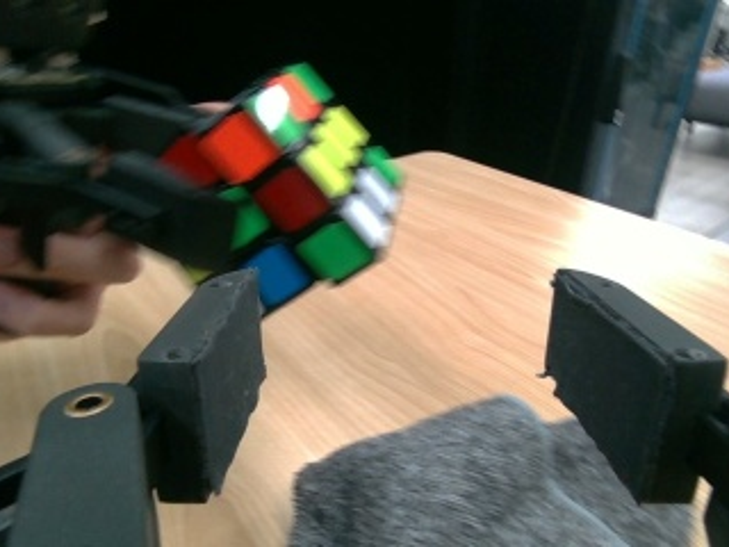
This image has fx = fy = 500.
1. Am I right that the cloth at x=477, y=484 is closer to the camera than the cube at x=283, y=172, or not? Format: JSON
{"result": false}
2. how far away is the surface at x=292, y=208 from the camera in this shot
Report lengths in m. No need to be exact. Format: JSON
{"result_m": 0.13}
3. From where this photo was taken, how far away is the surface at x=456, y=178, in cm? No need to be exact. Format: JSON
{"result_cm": 59}
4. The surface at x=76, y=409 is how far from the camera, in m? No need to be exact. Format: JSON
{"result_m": 0.06}
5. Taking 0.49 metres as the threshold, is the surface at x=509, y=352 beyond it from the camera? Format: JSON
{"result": false}
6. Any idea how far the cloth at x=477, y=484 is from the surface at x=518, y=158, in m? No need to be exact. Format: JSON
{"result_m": 1.30}
